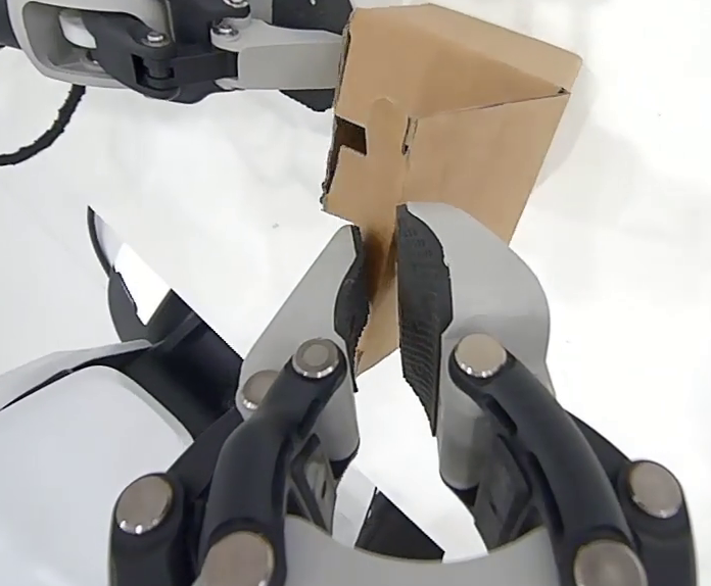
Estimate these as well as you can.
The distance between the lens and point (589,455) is 6.8 centimeters.
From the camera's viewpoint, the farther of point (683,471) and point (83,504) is point (83,504).
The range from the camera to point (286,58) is 18.3 centimeters.
